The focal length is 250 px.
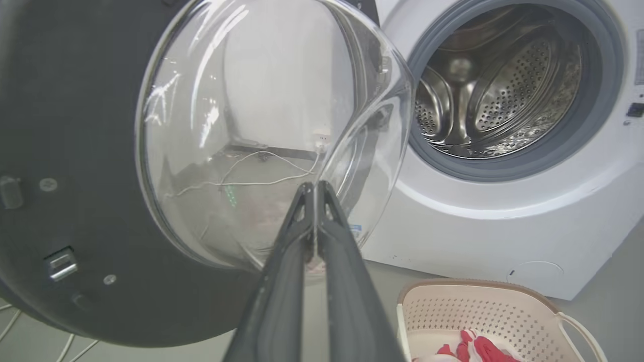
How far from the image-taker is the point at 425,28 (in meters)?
0.407

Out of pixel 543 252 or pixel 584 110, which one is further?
pixel 543 252

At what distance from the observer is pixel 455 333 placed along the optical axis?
1.710ft

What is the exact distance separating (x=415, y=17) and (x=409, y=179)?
309 mm

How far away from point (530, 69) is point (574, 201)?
17.23 inches

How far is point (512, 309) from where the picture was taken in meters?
0.482

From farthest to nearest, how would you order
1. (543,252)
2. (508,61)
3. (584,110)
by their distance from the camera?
(508,61), (543,252), (584,110)

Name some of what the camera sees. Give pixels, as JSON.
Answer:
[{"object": "door", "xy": [76, 151]}]

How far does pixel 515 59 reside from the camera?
679mm

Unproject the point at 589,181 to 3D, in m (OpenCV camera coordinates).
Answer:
(0.503, 0.015, 0.433)

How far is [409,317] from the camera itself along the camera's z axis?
0.512 metres

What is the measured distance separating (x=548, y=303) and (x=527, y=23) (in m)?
0.667

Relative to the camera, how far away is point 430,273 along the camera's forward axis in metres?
0.640

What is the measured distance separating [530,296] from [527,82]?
23.29 inches

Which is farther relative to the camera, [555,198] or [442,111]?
[442,111]

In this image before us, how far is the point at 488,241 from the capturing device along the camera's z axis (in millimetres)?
542

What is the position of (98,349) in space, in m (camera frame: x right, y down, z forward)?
(-0.498, 0.398, 0.525)

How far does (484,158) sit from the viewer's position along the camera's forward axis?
0.501 meters
